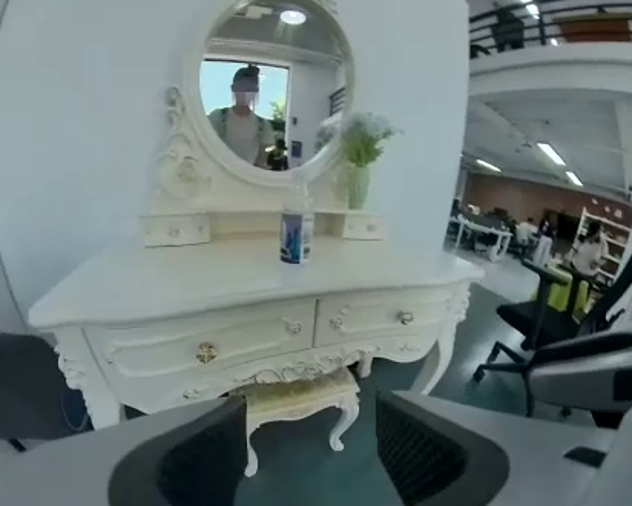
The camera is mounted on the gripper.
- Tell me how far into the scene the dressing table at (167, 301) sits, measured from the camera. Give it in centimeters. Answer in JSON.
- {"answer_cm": 28.5}
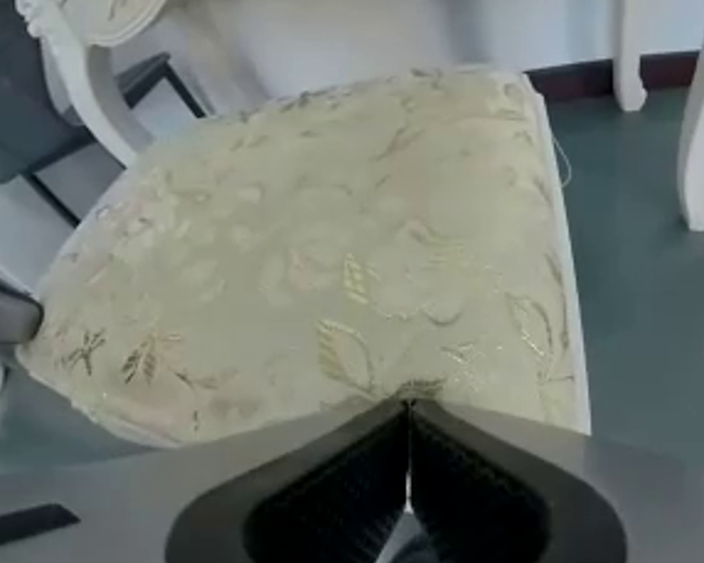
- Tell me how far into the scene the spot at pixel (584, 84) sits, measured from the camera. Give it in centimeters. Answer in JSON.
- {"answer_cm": 69.7}
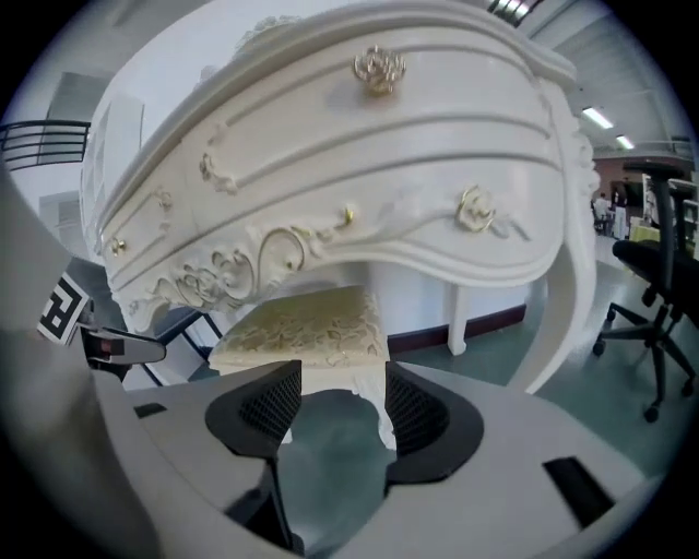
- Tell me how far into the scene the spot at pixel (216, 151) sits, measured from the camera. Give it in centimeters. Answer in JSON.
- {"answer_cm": 10.4}
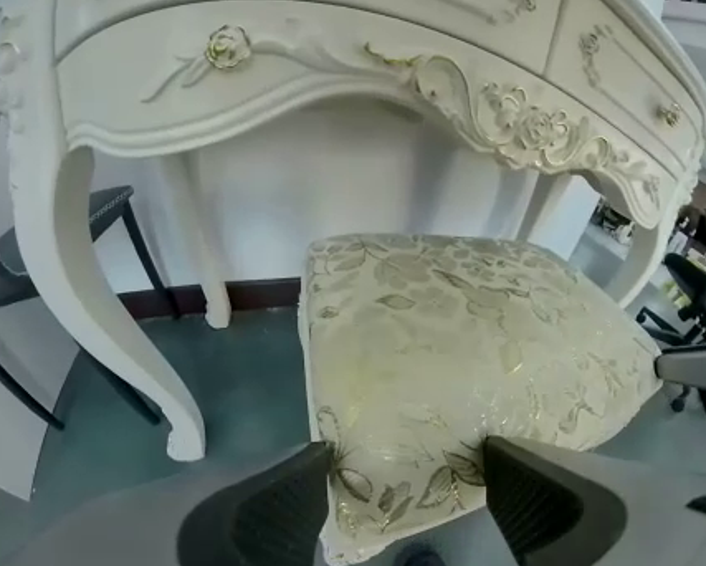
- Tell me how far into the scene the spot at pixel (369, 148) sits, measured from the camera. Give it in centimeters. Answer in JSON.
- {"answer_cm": 56.6}
